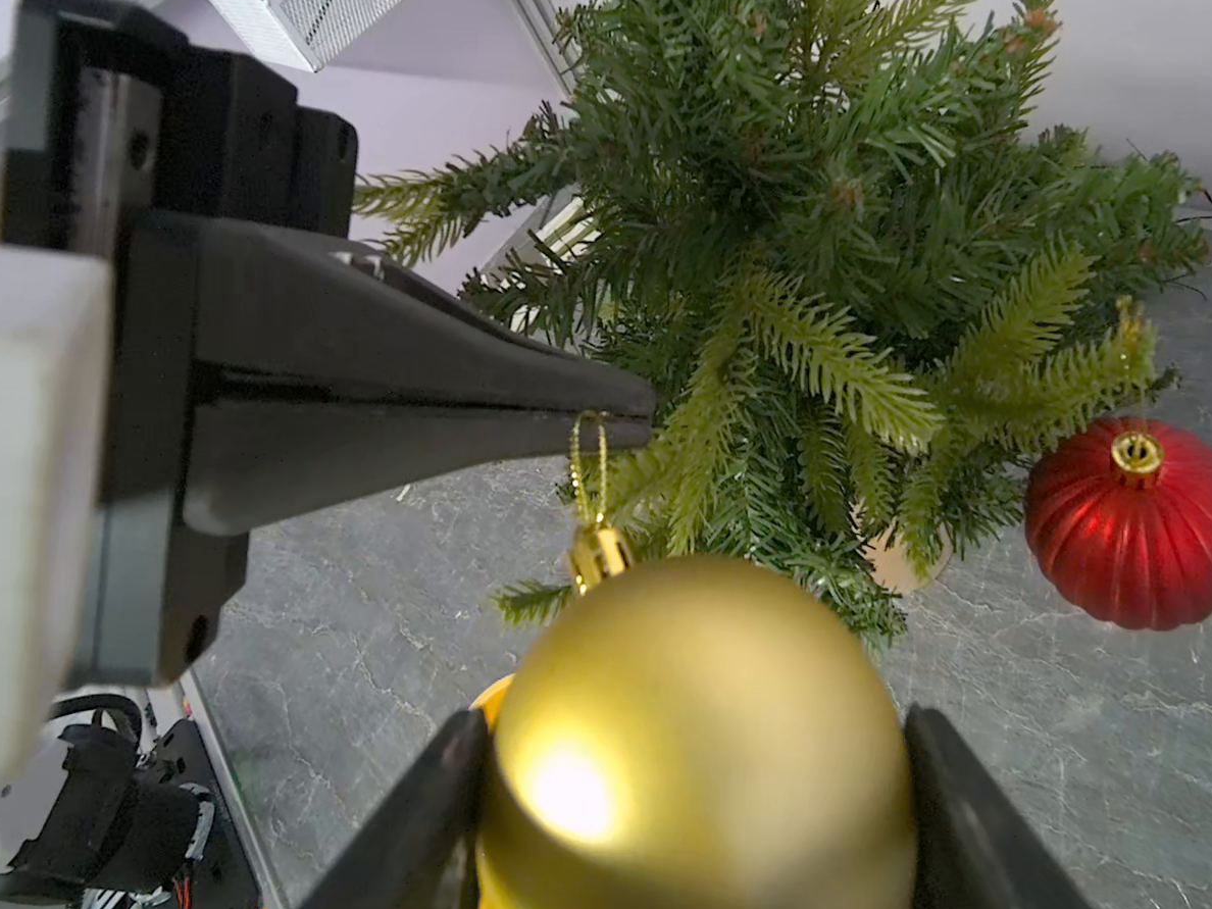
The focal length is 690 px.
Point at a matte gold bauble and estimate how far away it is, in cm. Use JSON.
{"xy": [696, 798], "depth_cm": 7.1}
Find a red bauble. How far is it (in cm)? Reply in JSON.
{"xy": [1139, 504], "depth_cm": 18.0}
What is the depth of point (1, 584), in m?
0.072
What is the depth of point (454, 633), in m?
0.539
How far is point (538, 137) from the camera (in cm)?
20.3
